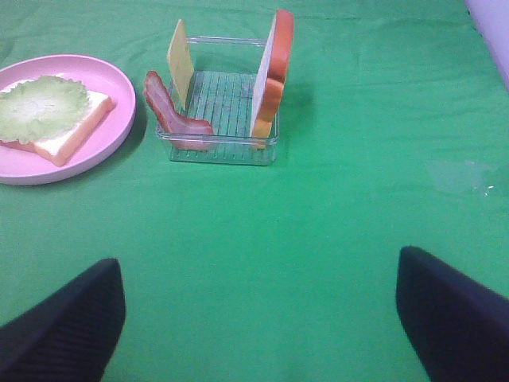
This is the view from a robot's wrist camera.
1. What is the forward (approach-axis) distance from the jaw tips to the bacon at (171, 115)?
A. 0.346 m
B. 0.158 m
A
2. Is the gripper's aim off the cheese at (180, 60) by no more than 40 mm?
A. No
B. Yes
A
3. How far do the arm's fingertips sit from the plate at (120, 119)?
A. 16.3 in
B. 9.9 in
A
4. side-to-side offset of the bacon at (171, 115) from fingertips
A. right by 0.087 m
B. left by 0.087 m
B
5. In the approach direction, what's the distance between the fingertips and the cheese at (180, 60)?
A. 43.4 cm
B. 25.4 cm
A
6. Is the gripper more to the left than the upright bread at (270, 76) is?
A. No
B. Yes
B
